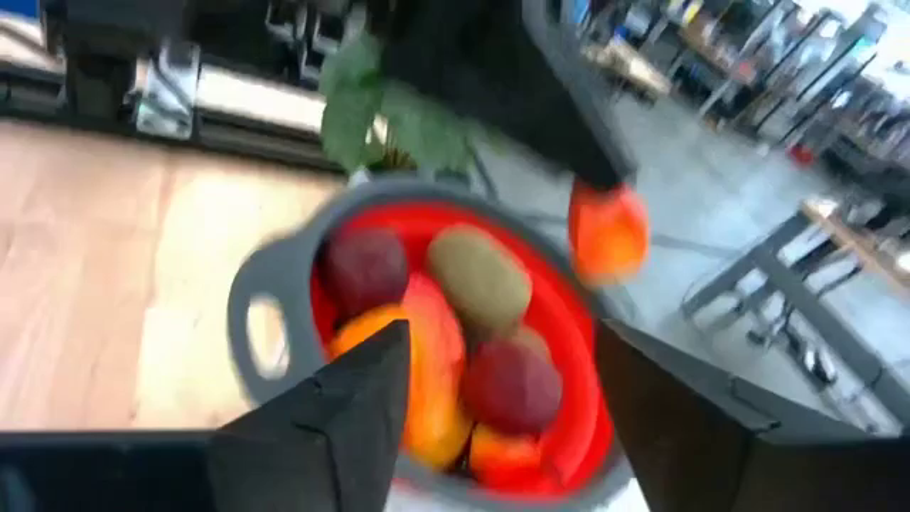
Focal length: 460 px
Edge to edge, the fruit at pixel column 478, row 278 spans 49 mm.
Based on the photo, the length of the fruit at pixel column 478, row 278 is estimated at 73 mm.
The range from the camera to the fruit at pixel column 478, row 278 is 268 mm.
